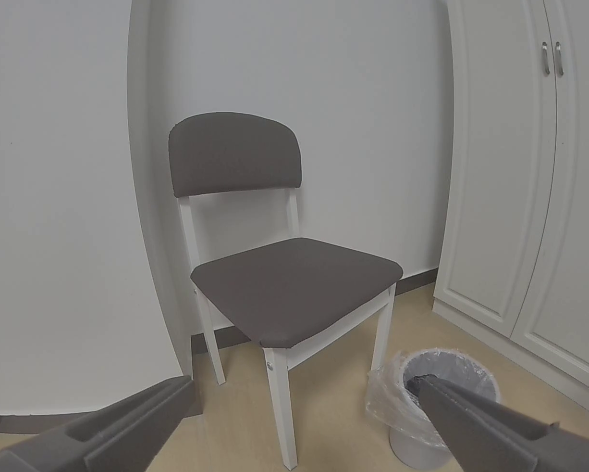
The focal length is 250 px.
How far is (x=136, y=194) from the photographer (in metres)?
0.447

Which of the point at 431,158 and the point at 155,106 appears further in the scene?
the point at 431,158

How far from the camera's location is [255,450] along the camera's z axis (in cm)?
50.1

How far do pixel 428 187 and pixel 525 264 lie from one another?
625 millimetres

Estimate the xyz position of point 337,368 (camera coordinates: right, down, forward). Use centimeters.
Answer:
(14.7, 45.8, 78.3)

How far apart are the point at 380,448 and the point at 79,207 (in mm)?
879

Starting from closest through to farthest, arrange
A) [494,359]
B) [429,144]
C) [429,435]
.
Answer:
[429,435], [494,359], [429,144]

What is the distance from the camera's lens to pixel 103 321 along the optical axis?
18.12 inches

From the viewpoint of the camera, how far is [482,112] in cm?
71.6

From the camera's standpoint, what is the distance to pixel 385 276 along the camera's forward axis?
1.616 ft

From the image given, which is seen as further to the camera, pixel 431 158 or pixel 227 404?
pixel 431 158

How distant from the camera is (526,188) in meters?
0.616

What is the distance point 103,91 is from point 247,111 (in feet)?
1.483

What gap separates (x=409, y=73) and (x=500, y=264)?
884 millimetres

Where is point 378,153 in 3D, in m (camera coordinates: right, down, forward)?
(0.346, -0.348, 0.985)

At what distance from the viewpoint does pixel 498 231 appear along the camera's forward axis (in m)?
0.731

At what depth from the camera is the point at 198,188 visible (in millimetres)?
570

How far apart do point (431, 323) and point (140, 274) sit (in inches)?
44.09

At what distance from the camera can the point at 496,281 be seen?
0.750 m

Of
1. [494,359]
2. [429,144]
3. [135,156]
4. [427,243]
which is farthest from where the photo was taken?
[427,243]

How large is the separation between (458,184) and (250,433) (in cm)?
112.0

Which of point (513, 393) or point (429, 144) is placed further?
point (429, 144)

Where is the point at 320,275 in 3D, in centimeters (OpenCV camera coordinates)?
(5.3, 8.1, 50.4)
